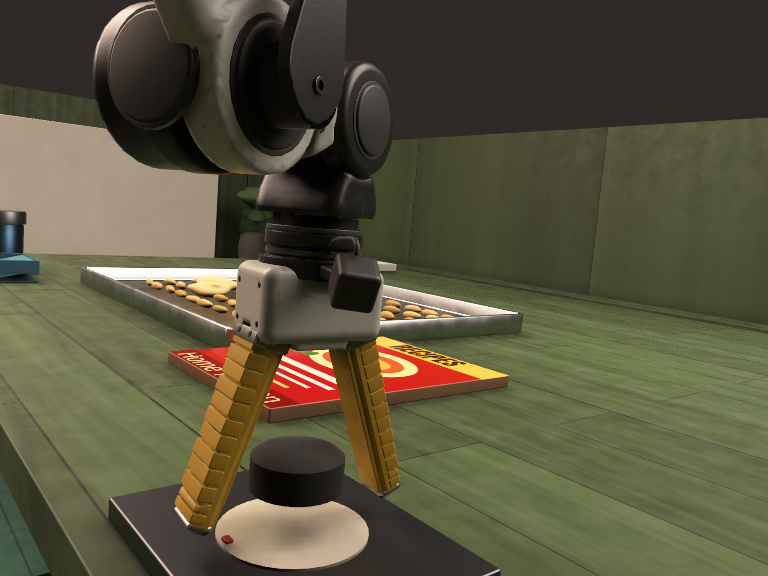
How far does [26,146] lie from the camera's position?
261.6 cm

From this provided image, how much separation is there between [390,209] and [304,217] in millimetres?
2872

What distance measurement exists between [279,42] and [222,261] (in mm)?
2455

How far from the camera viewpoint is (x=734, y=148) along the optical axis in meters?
1.98

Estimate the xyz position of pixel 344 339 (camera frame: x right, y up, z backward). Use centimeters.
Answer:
(-2.6, -3.3, -42.3)

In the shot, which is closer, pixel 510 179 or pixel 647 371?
pixel 647 371

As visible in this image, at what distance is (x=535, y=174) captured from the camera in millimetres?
2557

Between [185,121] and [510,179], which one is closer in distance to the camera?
[185,121]

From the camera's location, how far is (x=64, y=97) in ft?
9.61

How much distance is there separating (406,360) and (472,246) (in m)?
1.86

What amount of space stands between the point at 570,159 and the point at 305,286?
2216 millimetres

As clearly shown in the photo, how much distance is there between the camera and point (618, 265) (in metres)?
2.28

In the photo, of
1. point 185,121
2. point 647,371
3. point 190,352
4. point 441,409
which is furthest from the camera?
point 647,371

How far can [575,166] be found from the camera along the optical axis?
2416 millimetres

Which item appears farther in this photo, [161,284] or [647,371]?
[161,284]

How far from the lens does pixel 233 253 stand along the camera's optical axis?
3.54 meters

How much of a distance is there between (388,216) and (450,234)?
451mm

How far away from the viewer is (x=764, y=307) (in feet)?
6.29

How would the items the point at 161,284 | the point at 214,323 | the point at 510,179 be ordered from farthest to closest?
the point at 510,179
the point at 161,284
the point at 214,323

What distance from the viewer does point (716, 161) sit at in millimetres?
2021

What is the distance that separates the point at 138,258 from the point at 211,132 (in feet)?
7.79

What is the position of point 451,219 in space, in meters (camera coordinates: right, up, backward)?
(0.301, 0.305, -2.918)

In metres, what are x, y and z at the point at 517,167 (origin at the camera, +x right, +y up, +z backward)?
(0.536, 0.484, -2.626)
